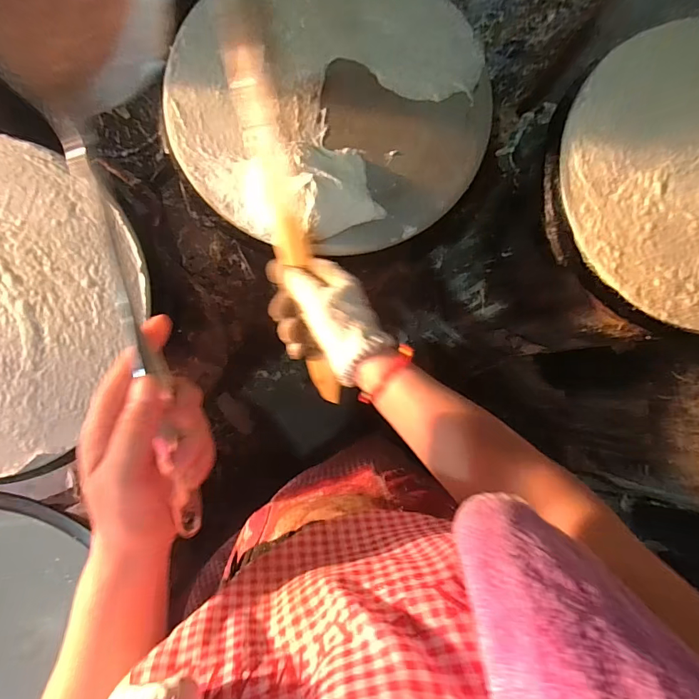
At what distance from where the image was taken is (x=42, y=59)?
219 millimetres

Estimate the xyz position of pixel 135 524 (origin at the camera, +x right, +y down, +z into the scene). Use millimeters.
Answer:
(-135, 110, 250)

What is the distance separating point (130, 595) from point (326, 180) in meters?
0.425

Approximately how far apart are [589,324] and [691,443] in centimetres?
31.4

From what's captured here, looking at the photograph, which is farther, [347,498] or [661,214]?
[661,214]

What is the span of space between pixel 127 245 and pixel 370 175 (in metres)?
0.289

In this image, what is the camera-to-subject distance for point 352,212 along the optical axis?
1.598 ft

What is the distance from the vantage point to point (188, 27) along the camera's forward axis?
50.5 cm

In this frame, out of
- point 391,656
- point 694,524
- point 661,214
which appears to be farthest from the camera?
point 694,524

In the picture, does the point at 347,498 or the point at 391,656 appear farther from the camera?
the point at 347,498

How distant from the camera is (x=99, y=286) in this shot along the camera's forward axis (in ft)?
1.498

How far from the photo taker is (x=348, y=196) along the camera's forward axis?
1.592ft

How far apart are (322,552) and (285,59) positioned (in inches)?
20.94

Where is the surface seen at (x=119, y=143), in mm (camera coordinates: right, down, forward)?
(-479, -424, 855)

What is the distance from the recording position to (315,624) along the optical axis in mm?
231

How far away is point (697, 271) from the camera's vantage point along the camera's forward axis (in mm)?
538

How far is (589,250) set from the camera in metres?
0.534

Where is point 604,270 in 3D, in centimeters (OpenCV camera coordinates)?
(30.2, -9.4, 53.4)

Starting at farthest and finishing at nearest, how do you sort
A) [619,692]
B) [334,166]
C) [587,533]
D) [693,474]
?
[693,474], [334,166], [587,533], [619,692]

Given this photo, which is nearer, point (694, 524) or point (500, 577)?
point (500, 577)

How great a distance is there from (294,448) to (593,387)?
33.93 inches

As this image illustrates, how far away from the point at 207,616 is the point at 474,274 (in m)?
0.732

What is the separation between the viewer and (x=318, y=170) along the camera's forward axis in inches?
18.59
